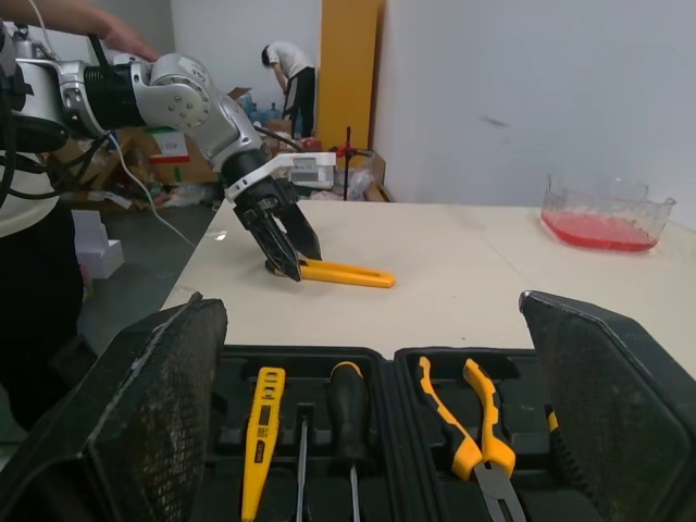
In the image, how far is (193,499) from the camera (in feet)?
0.238

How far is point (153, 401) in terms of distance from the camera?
0.061 m

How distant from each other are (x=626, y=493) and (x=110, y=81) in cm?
44.0

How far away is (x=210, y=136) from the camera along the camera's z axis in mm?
419

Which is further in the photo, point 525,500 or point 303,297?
point 303,297

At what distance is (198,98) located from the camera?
0.384 metres

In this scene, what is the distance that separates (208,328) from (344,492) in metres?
0.168

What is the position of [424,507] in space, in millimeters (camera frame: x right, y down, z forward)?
(37, 118, 205)

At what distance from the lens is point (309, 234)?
486 mm

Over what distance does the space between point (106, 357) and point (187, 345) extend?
0.013m

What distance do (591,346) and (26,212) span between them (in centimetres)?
52.8

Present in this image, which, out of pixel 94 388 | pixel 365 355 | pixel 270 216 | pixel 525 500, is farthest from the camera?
pixel 270 216

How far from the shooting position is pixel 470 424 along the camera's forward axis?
0.261m

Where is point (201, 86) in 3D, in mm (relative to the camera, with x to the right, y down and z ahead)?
(-131, -159, 384)

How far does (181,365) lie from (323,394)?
0.224m

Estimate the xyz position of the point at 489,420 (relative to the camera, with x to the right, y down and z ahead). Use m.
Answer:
(0.086, 0.095, 0.257)

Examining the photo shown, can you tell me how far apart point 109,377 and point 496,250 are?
585 millimetres

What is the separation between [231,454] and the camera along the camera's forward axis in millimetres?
247

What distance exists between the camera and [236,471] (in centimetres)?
23.3

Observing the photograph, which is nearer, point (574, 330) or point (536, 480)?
point (574, 330)

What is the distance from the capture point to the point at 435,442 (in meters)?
0.242

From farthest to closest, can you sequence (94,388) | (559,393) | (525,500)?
(525,500), (559,393), (94,388)
